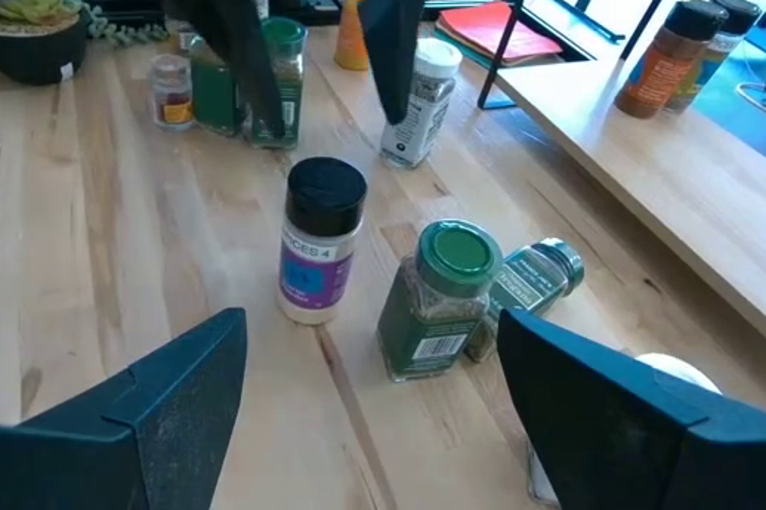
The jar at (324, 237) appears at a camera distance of 10.2 in.
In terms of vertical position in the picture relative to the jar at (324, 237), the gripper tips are further down.
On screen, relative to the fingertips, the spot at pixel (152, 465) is lower.
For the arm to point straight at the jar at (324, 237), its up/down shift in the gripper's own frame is 1.2 in down.
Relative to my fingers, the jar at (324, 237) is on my left.
